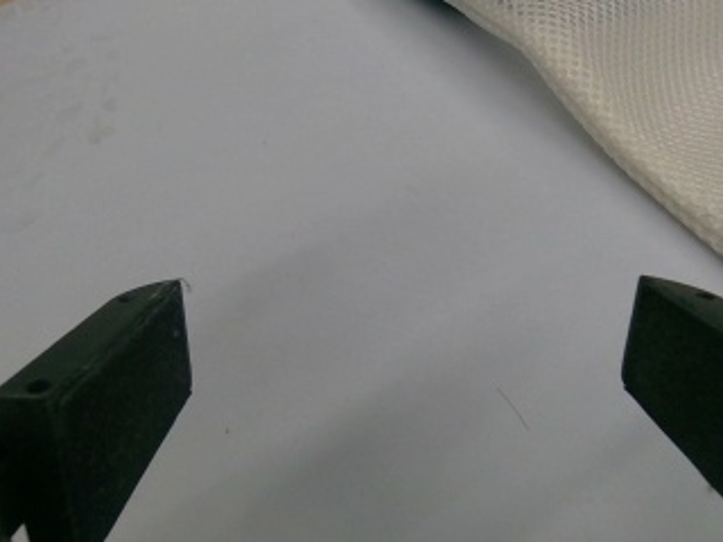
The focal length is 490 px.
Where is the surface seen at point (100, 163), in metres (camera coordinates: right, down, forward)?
(-0.116, -0.048, 0.216)

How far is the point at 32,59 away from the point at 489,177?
26.7 cm

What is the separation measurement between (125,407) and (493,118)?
178 millimetres

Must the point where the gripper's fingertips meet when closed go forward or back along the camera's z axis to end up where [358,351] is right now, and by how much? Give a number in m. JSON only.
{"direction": "forward", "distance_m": 0.037}

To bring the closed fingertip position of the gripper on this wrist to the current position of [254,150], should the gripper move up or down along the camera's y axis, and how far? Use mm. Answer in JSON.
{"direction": "up", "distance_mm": 59}

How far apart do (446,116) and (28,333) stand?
7.04 inches

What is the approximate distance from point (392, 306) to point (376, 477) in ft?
0.17

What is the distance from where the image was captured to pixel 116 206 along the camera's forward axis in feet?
0.65

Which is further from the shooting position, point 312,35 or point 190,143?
point 312,35

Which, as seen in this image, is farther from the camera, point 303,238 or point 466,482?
point 303,238

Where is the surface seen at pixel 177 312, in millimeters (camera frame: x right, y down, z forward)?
(-34, 8, 91)

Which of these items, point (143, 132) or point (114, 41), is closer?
point (143, 132)

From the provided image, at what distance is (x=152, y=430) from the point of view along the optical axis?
8.1 cm

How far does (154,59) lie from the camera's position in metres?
0.26

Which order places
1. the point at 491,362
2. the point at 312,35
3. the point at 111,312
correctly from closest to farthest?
the point at 111,312 → the point at 491,362 → the point at 312,35

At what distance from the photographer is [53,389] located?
0.06 meters

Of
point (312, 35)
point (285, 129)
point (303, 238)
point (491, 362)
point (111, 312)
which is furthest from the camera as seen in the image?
point (312, 35)

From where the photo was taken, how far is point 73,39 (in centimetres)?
28.4

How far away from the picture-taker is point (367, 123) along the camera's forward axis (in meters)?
0.21

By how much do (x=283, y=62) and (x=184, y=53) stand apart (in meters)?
0.06

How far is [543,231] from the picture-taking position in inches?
6.60

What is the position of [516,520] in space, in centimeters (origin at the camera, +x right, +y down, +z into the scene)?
(3.8, 6.1, 12.0)

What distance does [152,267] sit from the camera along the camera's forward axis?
17.9cm

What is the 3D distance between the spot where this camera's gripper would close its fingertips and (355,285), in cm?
5.1

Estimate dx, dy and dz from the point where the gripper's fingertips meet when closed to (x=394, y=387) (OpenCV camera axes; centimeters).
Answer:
(0.1, 2.6, 2.9)

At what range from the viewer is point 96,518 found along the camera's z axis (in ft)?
0.22

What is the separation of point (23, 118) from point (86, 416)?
0.24 meters
